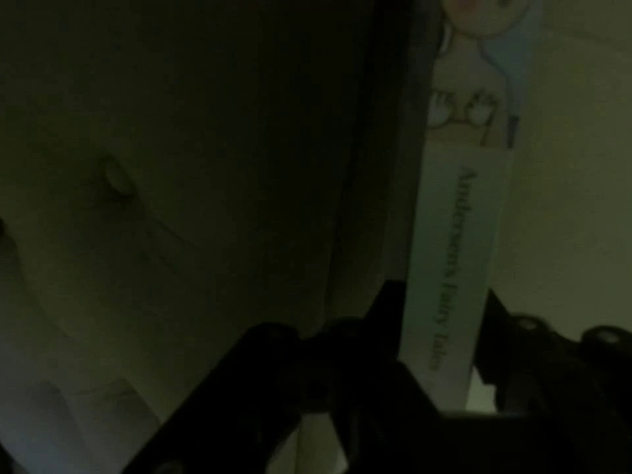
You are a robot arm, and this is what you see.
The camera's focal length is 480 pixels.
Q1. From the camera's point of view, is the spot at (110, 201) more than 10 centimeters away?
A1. Yes

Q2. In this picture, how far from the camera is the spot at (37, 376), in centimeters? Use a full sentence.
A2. Along the camera's viewing axis, the spot at (37, 376) is 41.3 centimeters out.

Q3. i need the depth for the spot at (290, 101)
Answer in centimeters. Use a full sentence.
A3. The range from the camera to the spot at (290, 101) is 16.9 centimeters.

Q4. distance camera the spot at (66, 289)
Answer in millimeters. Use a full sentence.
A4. From the lens, the spot at (66, 289) is about 298 millimeters away.

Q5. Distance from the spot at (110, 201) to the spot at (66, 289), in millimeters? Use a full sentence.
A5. The Euclidean distance from the spot at (66, 289) to the spot at (110, 201) measures 83 millimeters.

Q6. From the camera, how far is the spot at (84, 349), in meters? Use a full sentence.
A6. Measured from the camera, the spot at (84, 349) is 0.334 meters away.

